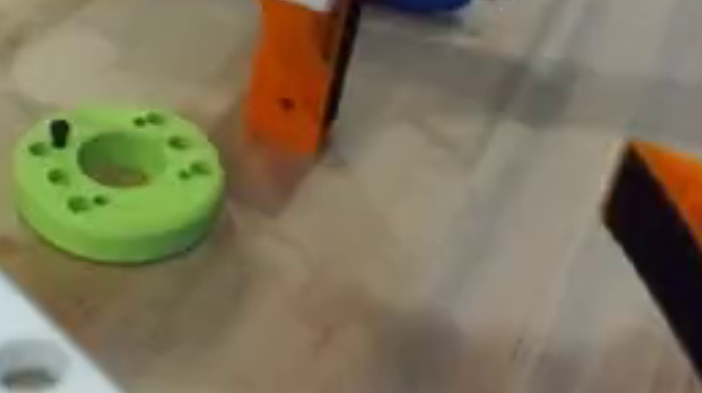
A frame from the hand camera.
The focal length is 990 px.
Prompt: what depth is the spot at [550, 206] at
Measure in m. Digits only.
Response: 0.485

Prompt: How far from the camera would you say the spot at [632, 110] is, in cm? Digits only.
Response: 56.5

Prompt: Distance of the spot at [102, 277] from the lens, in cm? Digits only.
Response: 38.5

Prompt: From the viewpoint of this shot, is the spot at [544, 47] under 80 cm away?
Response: Yep.

